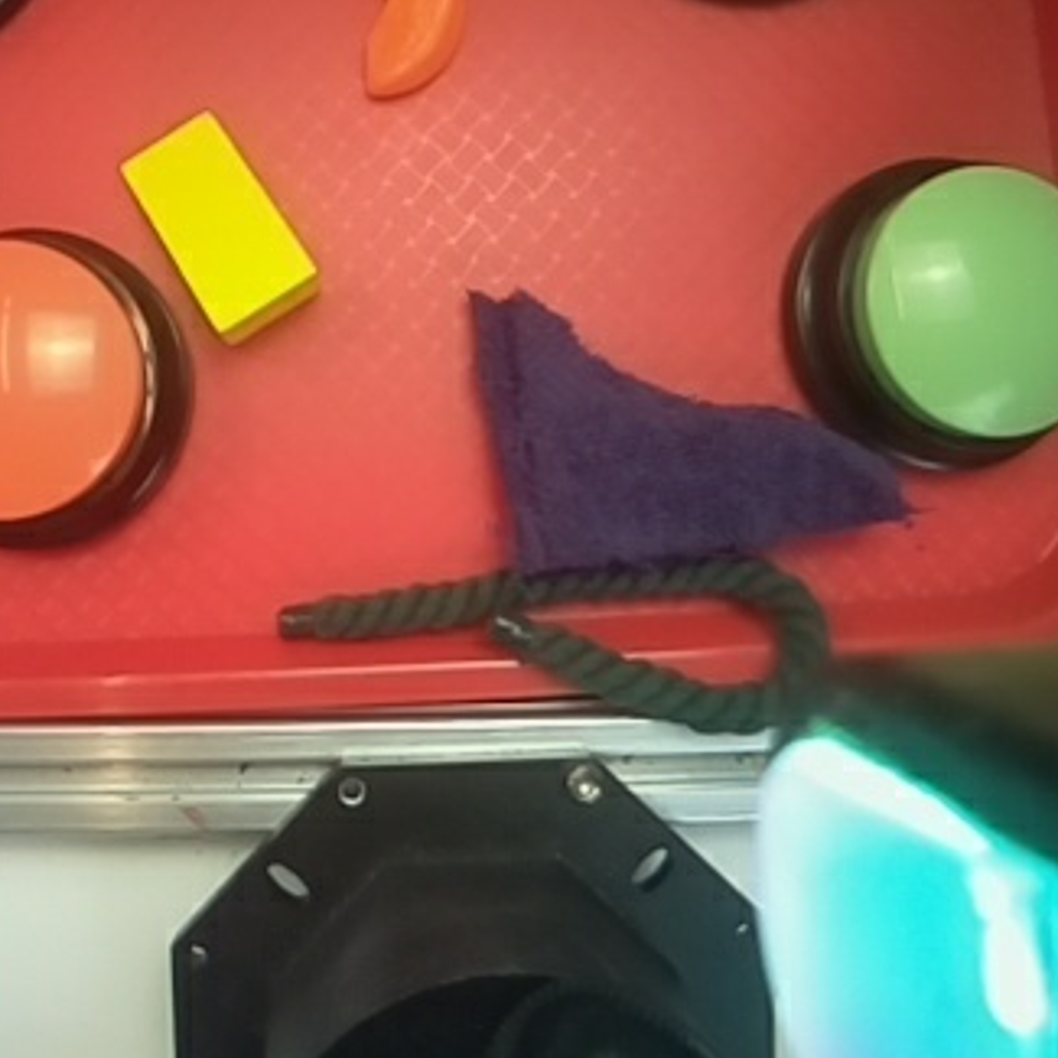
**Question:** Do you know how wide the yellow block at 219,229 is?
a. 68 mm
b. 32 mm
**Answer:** b.

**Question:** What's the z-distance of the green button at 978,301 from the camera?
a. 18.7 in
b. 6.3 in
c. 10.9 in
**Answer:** c.

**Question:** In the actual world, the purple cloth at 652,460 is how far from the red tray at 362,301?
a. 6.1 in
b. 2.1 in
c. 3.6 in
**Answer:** c.

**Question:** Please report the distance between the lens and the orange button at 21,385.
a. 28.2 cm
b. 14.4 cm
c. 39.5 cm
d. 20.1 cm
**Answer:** a.

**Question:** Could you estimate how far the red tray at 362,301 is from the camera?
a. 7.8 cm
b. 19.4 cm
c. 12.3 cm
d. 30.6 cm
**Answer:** d.

